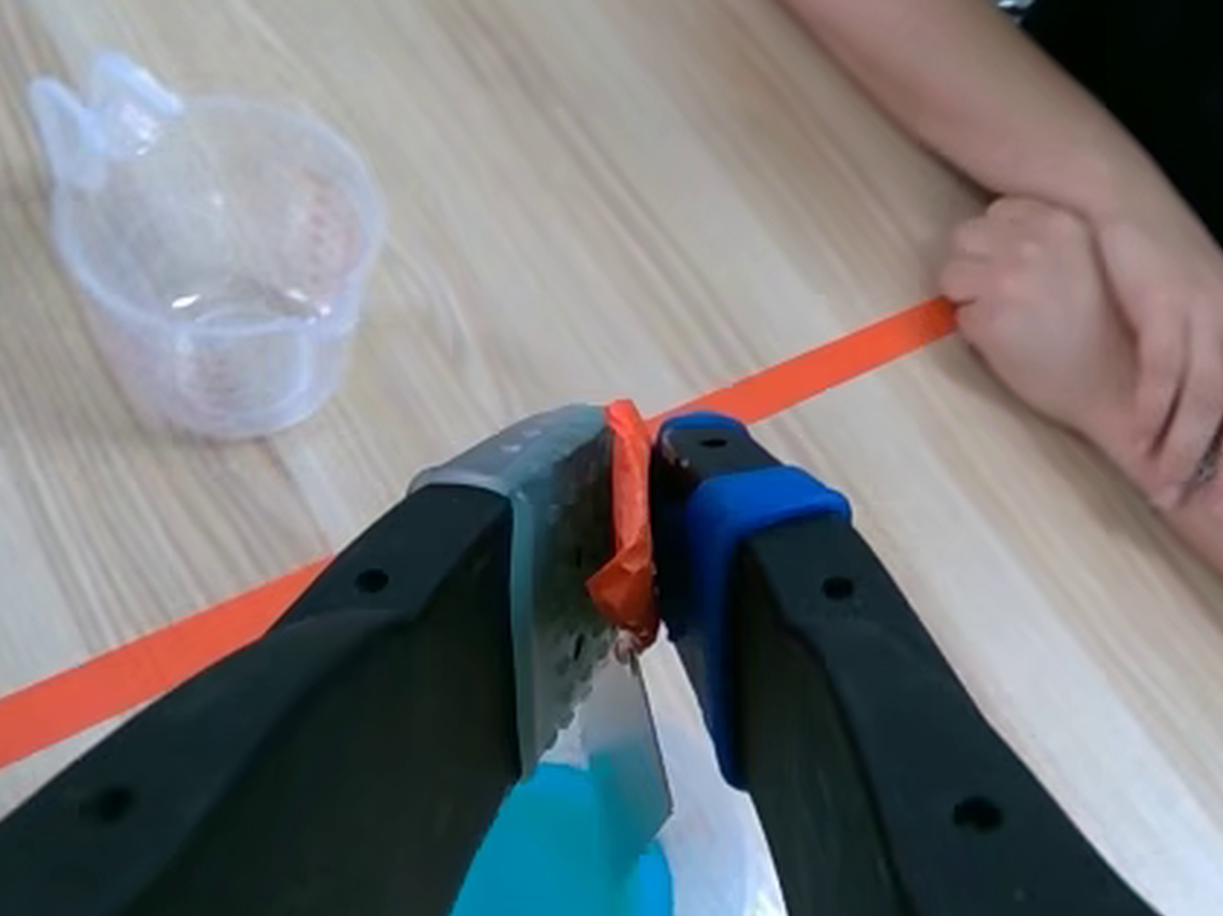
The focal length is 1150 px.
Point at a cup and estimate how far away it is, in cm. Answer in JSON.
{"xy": [217, 223], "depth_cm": 40.6}
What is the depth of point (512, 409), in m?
0.447
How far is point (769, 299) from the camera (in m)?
0.520
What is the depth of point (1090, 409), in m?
0.516
